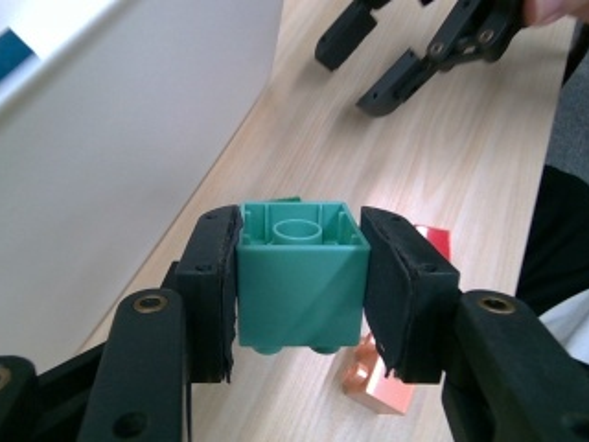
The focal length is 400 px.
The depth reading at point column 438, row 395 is 8.1 in.
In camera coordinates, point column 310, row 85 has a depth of 11.1 in.
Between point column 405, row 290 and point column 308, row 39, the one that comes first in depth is point column 405, row 290.
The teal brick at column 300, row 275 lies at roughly 3.7 in from the camera.
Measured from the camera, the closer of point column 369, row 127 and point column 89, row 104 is point column 89, row 104.
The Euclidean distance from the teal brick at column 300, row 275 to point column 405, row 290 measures 1.0 in.
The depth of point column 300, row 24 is 12.1 in.
